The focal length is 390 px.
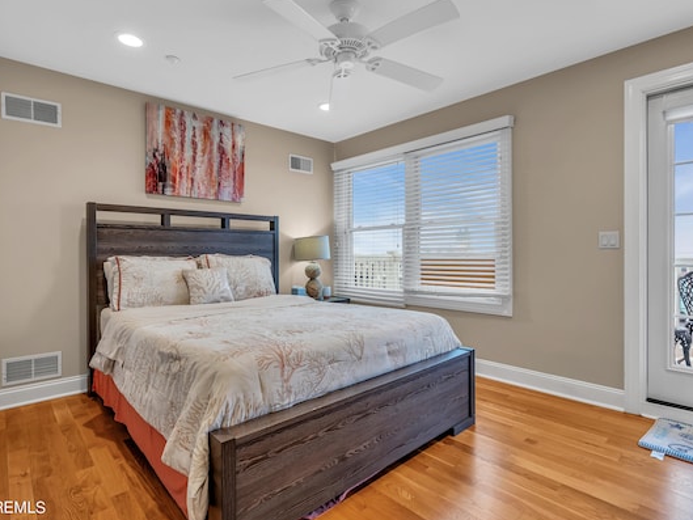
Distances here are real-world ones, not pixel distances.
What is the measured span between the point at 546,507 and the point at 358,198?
3608mm

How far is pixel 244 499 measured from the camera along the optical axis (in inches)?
55.2

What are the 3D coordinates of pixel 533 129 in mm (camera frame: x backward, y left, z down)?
(-3184, -1512, -1063)

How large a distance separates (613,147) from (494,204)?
94 cm

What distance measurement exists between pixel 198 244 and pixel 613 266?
3363 millimetres

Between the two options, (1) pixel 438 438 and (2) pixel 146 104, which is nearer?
(1) pixel 438 438

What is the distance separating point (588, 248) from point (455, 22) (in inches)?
72.9

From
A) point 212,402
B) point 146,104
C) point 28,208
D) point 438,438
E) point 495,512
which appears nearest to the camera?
point 212,402

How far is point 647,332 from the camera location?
2.75m

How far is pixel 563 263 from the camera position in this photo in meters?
3.06

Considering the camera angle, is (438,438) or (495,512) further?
(438,438)

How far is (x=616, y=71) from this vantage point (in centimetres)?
276

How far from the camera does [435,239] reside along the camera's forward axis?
391 centimetres

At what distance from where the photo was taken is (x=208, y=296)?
3.04 m

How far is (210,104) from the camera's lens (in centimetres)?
361

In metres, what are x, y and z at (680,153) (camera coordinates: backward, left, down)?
(-2.63, -2.20, -0.70)

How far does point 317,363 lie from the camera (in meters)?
1.75

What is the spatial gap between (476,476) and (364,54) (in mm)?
2387

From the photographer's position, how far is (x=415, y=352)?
227 cm

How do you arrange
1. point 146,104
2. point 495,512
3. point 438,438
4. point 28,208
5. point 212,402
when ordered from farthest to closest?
point 146,104 → point 28,208 → point 438,438 → point 495,512 → point 212,402

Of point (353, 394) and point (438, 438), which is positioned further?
point (438, 438)

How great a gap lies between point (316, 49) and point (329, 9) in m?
0.47

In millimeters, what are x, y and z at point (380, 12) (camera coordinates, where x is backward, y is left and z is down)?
(-2268, -197, -1458)
